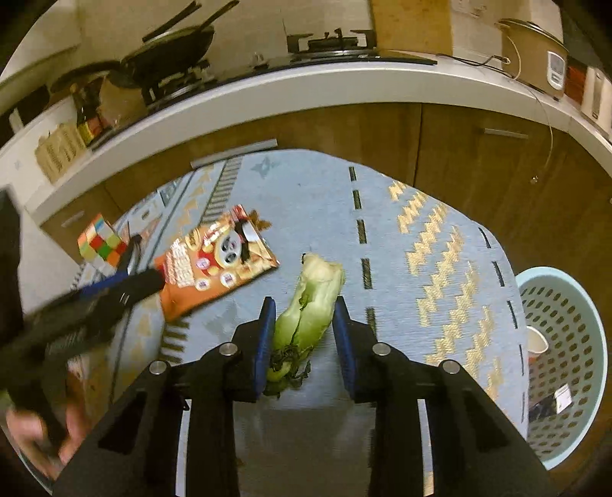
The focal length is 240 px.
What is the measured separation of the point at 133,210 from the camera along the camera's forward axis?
0.318 m

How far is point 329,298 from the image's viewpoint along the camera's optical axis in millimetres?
128

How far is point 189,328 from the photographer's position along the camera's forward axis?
0.560 ft

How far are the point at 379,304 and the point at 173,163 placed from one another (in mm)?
365

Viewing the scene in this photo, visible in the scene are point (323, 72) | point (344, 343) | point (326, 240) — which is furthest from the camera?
point (323, 72)

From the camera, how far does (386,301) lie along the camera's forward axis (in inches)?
6.05

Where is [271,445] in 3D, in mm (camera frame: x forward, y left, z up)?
(108, 21, -123)

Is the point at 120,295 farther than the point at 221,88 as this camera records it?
No

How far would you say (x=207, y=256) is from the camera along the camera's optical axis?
0.194 m

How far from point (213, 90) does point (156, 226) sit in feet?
0.755

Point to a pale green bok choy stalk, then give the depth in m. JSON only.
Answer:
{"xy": [318, 279], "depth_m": 0.134}

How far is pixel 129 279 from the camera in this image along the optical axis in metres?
0.120

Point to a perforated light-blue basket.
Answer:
(566, 291)

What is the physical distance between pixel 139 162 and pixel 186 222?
0.628 ft

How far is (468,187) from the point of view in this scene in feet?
1.301

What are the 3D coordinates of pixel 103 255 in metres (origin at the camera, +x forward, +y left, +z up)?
(0.221, 0.262, -0.008)

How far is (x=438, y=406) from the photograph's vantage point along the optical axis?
0.055 m

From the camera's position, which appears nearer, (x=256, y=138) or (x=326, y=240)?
(x=326, y=240)

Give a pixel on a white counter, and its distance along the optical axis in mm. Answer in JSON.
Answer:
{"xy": [306, 88], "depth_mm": 252}

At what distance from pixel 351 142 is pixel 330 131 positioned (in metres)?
0.039

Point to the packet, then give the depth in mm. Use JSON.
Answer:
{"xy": [214, 260], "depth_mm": 192}
